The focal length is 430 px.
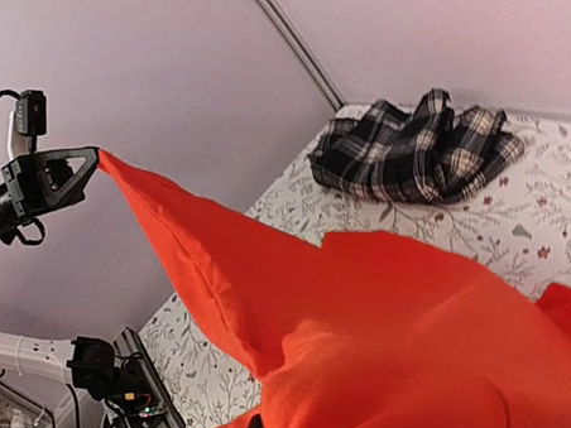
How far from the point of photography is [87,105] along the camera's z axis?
2.459 feet

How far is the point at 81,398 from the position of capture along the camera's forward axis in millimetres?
803

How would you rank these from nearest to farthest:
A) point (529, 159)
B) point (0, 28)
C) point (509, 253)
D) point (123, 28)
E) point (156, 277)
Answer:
1. point (509, 253)
2. point (529, 159)
3. point (0, 28)
4. point (123, 28)
5. point (156, 277)

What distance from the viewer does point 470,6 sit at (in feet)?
1.808

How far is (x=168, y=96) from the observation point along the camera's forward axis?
833 mm

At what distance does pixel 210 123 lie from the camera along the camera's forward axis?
894 mm

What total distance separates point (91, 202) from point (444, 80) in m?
0.715

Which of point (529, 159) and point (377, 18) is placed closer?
point (529, 159)

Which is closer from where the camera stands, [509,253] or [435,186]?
[509,253]

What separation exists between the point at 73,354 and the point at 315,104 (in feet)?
2.516

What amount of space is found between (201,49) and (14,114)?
1.659ft

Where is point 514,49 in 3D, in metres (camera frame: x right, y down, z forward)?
(0.345, -0.244, 0.551)

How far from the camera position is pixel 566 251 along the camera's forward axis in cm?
42.8

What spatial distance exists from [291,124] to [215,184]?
233 millimetres

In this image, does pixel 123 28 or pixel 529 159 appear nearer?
pixel 529 159

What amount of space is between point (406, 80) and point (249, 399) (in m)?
0.645

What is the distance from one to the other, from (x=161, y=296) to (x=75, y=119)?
0.423 meters

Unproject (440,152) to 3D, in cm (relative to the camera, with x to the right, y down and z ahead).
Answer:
(22.8, -9.1, 60.3)

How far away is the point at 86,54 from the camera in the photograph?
72.4 centimetres

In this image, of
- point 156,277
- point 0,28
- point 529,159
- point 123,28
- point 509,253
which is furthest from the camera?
point 156,277

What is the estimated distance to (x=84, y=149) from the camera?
41.3 cm

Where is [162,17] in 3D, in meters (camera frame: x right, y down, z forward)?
(-0.248, -0.399, 0.785)

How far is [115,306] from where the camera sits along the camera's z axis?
2.873 ft
